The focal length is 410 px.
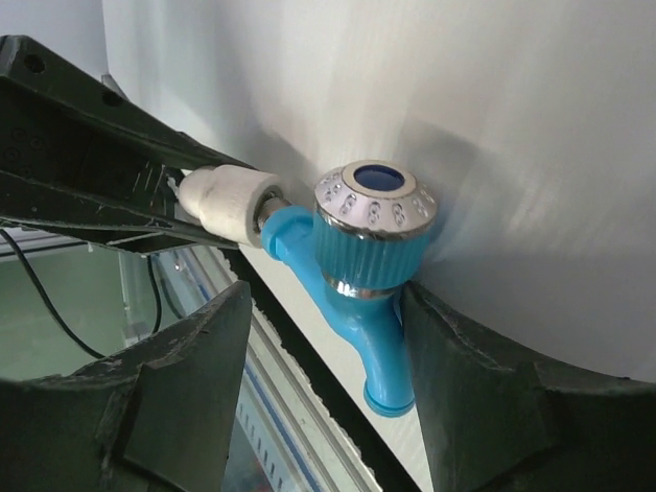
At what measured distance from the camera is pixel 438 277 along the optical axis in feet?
0.455

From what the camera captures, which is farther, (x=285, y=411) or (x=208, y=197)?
(x=285, y=411)

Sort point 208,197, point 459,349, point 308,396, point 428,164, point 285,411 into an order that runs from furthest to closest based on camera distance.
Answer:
point 285,411 → point 308,396 → point 208,197 → point 428,164 → point 459,349

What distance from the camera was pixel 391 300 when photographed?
0.140m

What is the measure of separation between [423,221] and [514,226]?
0.025 metres

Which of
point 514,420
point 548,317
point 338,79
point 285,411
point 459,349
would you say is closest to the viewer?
point 514,420

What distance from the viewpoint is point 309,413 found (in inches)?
9.31

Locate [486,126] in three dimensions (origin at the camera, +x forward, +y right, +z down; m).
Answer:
(0.114, 0.045, -0.034)

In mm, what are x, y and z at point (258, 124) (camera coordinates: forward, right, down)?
(229, -39, -68)

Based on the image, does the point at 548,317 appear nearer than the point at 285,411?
Yes

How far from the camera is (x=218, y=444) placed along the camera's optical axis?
4.12 inches

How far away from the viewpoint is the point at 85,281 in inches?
33.78

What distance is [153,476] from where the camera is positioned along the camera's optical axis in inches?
2.79

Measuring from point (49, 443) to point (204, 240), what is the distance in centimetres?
17.9

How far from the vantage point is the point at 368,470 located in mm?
194

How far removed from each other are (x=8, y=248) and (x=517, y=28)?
2.788ft

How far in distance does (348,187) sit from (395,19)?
63mm

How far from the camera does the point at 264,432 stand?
0.977ft

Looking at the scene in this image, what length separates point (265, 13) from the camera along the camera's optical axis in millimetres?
203

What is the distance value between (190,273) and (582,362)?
1.165ft

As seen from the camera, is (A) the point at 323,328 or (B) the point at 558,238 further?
(A) the point at 323,328

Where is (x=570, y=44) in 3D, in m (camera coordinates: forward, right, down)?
(0.092, 0.056, -0.047)

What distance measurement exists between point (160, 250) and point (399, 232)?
18.7 cm
